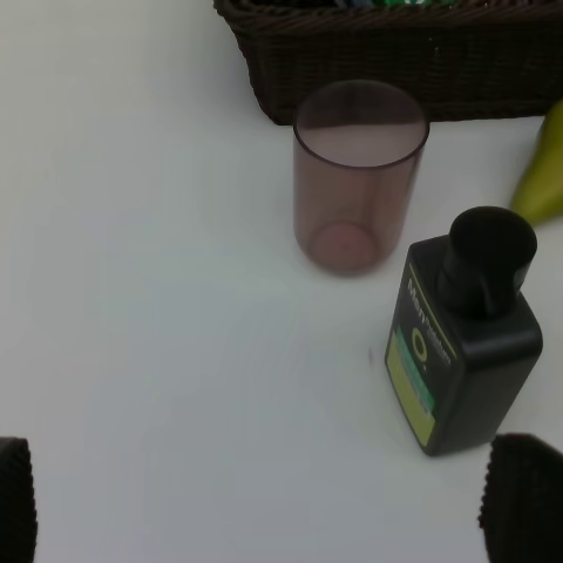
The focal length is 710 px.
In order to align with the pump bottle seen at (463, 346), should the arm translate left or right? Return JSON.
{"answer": "right"}

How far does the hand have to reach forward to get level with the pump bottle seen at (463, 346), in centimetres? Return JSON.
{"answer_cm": 14.5}

